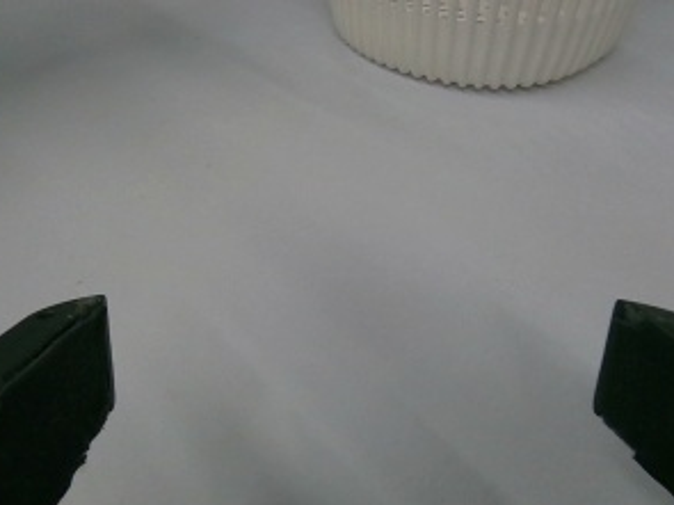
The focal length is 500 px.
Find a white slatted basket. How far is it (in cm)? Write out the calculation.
Pixel: (494, 44)
Edges: (350, 44), (613, 44)
Size in the image = 613 - 350 = 263 px
Actual size: about 11.9 cm
Depth = focal length * actual size / size in the image = 500 * 11.9 / 263 = 22.6 cm
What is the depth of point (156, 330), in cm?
16.0
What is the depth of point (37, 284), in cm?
17.9
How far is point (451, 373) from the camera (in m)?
0.140
